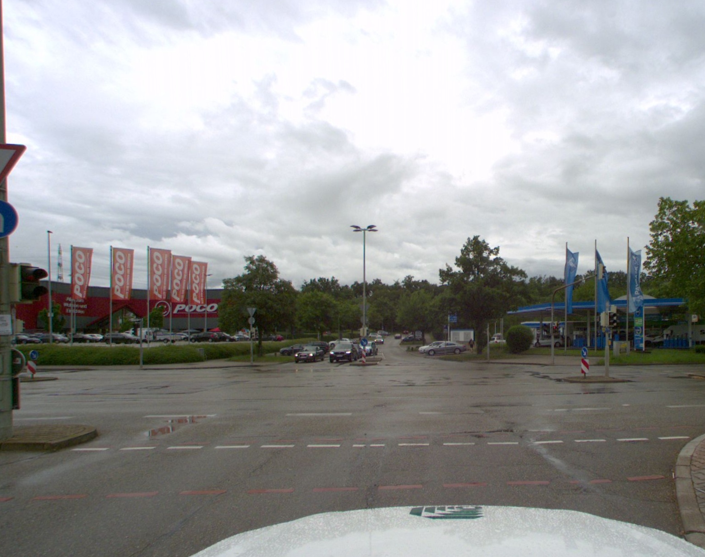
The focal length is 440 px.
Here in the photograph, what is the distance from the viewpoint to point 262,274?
143 ft

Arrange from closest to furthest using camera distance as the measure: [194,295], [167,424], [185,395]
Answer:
[167,424], [185,395], [194,295]

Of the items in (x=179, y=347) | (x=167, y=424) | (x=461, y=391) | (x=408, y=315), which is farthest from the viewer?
(x=408, y=315)

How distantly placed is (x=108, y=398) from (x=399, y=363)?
22.9 meters

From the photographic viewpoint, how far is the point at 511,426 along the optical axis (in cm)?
752

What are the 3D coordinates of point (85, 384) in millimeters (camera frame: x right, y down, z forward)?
(-11056, 4601, 21037)

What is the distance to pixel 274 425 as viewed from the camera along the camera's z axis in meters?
8.91

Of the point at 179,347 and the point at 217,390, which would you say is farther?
the point at 179,347

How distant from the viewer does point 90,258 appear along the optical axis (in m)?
40.2

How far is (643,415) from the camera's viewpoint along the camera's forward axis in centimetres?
803

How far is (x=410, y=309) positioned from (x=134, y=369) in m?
38.2

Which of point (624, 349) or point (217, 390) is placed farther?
point (624, 349)

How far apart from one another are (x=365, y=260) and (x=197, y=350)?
17.3 meters

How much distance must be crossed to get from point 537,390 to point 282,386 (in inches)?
369

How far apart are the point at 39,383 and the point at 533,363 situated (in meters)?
27.5

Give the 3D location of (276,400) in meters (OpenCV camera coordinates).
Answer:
(-2.08, 3.43, 12.87)

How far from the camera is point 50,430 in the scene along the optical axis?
842 centimetres

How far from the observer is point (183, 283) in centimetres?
4231

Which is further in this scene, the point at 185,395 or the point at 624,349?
the point at 624,349

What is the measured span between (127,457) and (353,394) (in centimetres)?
813

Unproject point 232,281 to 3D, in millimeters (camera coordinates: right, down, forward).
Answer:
(-10191, 462, 42636)

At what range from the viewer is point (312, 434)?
7.73 m

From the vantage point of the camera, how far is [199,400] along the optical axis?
43.7ft
